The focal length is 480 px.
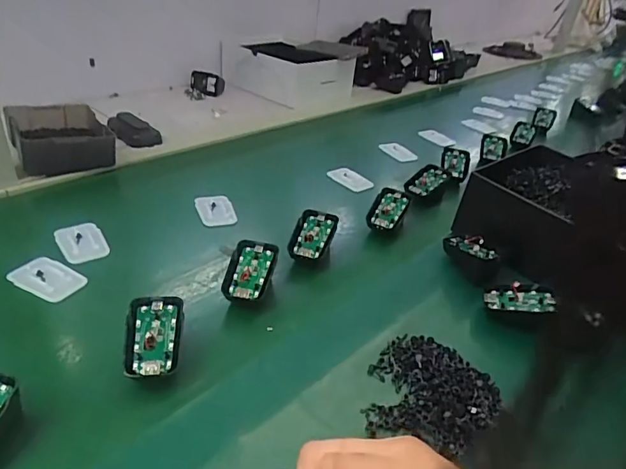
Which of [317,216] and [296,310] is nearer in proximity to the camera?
[296,310]

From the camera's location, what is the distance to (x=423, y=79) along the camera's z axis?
1.28m

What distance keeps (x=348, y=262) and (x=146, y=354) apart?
250 millimetres

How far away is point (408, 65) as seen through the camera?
125.9 centimetres

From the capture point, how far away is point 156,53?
1.10 m

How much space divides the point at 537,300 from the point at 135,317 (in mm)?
379

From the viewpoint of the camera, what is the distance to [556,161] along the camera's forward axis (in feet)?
2.12

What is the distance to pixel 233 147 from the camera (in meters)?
0.79

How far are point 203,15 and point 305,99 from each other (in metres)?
0.28

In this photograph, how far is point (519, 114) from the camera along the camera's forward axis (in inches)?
46.07

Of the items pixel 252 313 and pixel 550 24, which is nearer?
pixel 252 313

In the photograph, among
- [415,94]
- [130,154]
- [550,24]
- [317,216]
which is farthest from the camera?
[550,24]

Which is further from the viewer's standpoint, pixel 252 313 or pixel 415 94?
pixel 415 94

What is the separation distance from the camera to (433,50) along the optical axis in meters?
1.33

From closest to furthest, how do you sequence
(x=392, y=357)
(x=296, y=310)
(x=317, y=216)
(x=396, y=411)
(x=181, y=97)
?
(x=396, y=411)
(x=392, y=357)
(x=296, y=310)
(x=317, y=216)
(x=181, y=97)

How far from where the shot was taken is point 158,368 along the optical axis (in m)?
0.37

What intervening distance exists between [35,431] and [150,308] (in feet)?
0.39

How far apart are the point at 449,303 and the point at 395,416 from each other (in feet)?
0.65

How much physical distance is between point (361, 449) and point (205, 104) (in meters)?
0.83

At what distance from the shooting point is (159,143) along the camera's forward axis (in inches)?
29.01

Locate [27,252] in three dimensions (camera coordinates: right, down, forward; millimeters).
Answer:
(-307, 19, 512)

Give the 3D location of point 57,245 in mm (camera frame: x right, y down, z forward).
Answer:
(-272, 12, 507)

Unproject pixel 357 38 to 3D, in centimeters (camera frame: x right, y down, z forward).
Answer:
(11.6, -50.5, 122.9)
